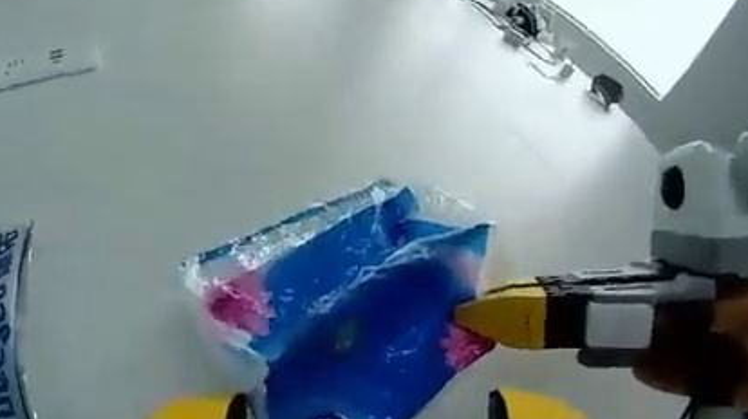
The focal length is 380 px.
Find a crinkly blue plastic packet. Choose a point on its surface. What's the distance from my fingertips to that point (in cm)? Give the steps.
Where the fingertips would meet: pixel (360, 376), depth ≈ 12.4 cm
Crinkly blue plastic packet: pixel (329, 304), depth ≈ 14.6 cm
Ahead = object depth - fingertip depth = 14.6 - 12.4 = 2.2 cm
Right of the fingertips ≈ -1.2 cm
Down from the fingertips ≈ -2.1 cm
Distance = sqrt(ahead^2 + right^2 + down^2) = sqrt(2.2^2 + (-1.2)^2 + (-2.1)^2) = 3.3 cm
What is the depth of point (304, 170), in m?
0.252
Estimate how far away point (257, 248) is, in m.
0.156
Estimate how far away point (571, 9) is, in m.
1.630
